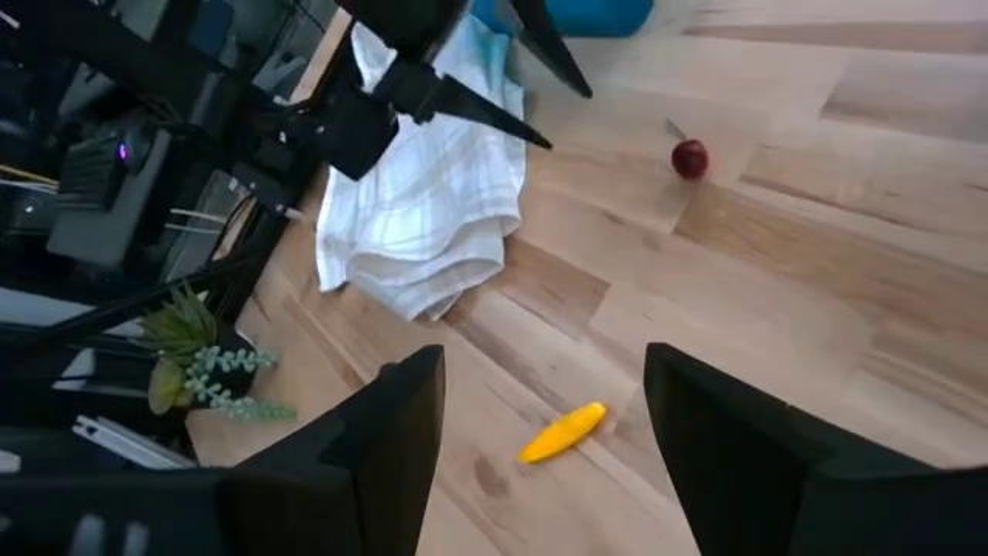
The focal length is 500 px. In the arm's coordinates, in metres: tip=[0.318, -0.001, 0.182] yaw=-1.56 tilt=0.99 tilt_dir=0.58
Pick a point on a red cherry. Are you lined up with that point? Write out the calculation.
Red cherry: pixel (690, 159)
Going straight down, the gripper lands at: (774, 438)
Error right in the picture ~ -0.008 m
Error up in the picture ~ 0.158 m
Picture right, in the arm's axes = (cos(yaw), sin(yaw)) = (cos(-1.56), sin(-1.56)) = (0.011, -1.000)
Picture up, in the arm's axes = (-sin(yaw), cos(yaw)) = (1.000, 0.011)
Move = error right * picture right + error up * picture up = -0.008 * (0.011, -1.000) + 0.158 * (1.000, 0.011) = (0.158, 0.010) m
Goal = tip + move = (0.318, -0.001) + (0.158, 0.010) = (0.476, 0.009) m
Distance to move = sqrt(0.158**2 + 0.010**2) = 0.158 m
Lined up (within 0.02 m)? 0.158 >= 0.02, so no
